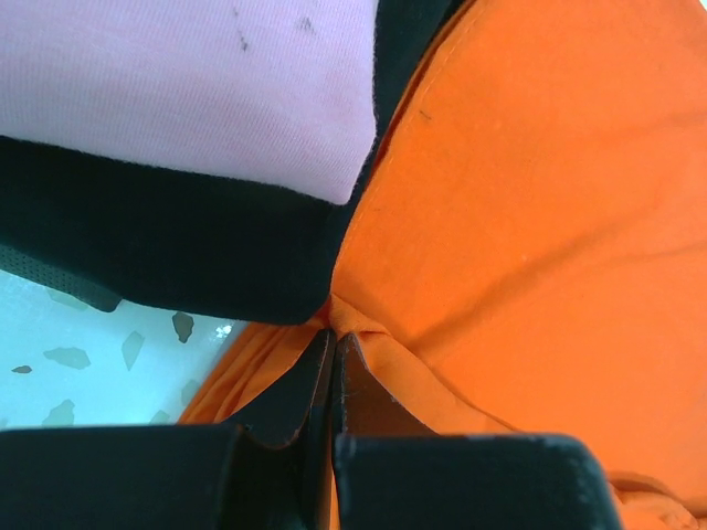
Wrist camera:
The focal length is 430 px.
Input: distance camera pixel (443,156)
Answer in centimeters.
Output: 17.6 centimeters
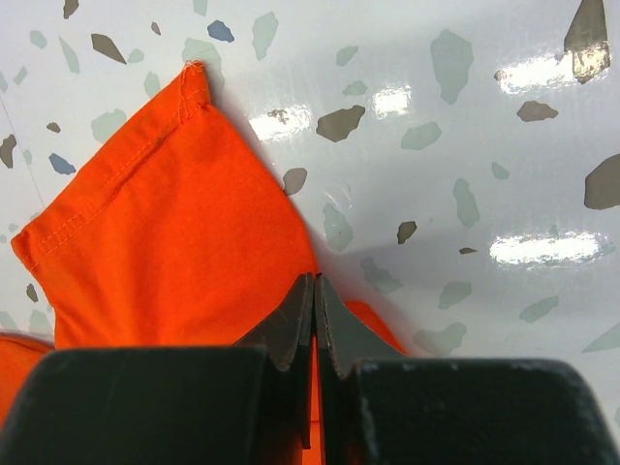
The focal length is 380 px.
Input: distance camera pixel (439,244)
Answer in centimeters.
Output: 14.4 centimeters
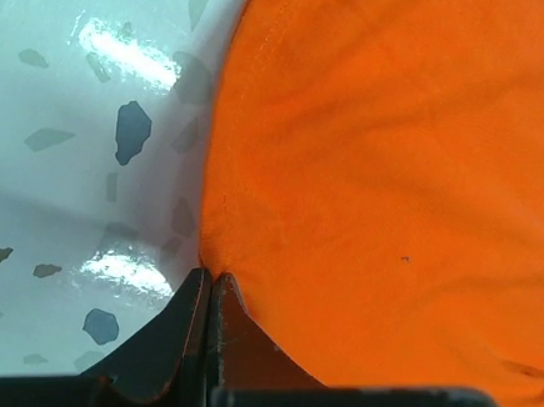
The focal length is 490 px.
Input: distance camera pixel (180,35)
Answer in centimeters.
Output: 16.4 centimeters
